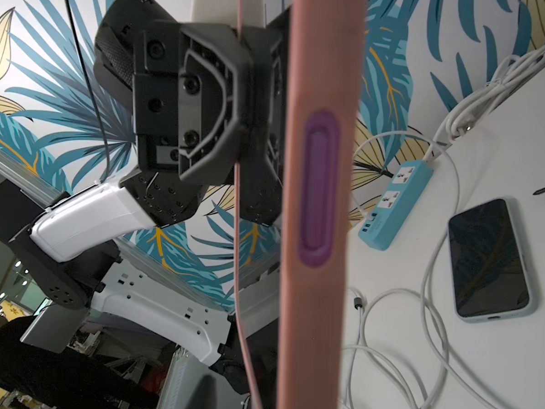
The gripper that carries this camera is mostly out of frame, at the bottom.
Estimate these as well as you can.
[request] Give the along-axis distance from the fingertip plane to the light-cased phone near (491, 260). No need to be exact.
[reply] Around 24 centimeters to go.
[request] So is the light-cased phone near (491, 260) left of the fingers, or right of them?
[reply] I'm going with right.
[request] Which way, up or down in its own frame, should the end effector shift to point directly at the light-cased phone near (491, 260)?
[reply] It's down in the gripper's frame.
